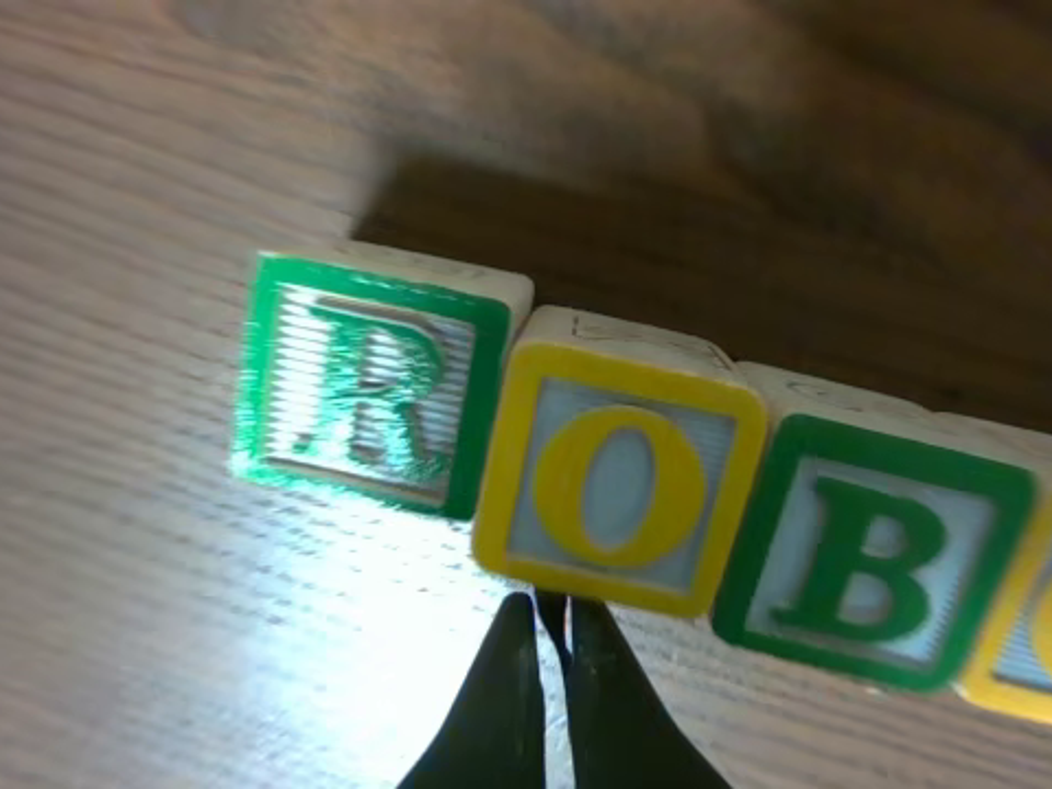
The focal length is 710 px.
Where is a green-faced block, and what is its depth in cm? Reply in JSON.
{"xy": [890, 507], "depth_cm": 7.8}
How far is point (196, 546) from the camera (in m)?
0.12
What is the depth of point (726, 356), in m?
0.10
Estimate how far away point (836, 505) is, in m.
0.08
